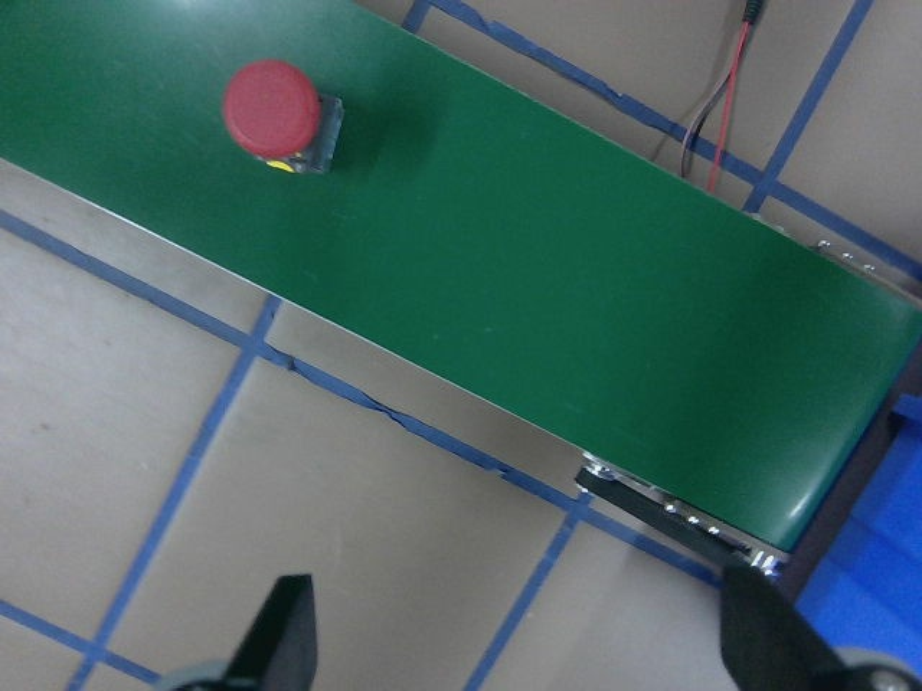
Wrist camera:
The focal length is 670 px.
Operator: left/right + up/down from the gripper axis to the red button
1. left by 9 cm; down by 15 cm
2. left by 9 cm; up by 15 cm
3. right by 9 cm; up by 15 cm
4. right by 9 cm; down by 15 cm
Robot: 2. left by 9 cm; up by 15 cm
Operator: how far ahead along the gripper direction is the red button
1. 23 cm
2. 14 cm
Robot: 2. 14 cm
